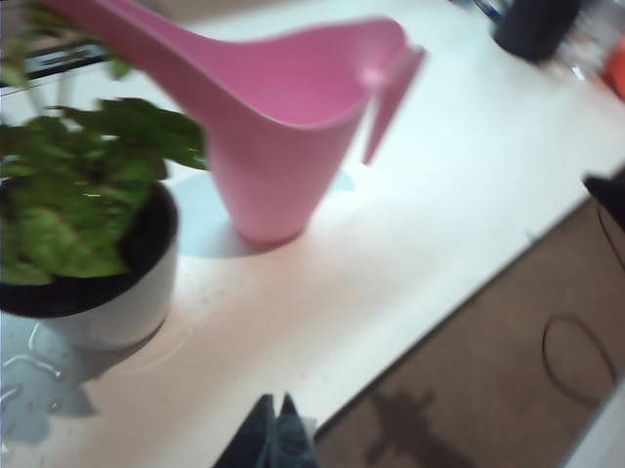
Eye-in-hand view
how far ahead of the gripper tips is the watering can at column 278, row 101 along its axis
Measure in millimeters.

349

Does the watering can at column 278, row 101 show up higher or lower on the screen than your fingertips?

higher

